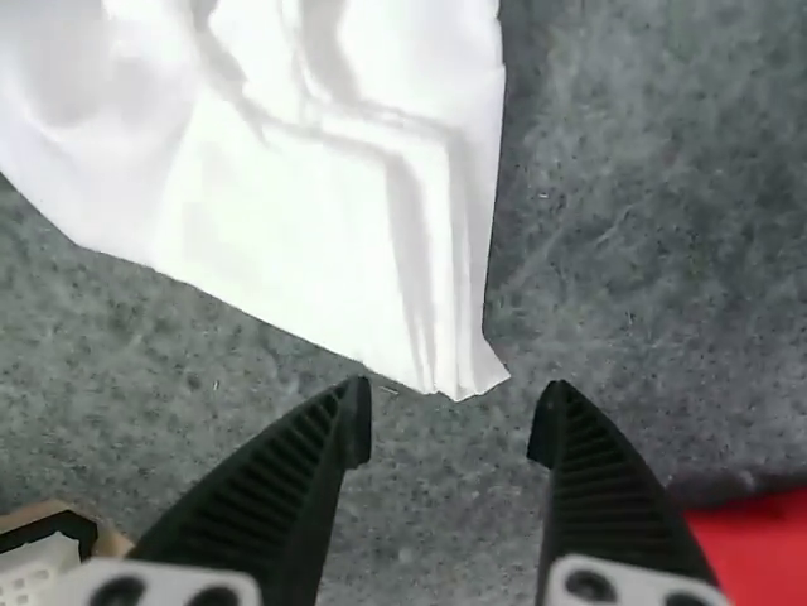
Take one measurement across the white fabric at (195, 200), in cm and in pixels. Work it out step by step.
True span ≈ 14.9 cm
Edge pixels: (30, 200), (493, 200)
Span in pixels = 493 - 30 = 463 px
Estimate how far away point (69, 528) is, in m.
0.235
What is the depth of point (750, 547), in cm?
21.2
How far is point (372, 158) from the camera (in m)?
0.164
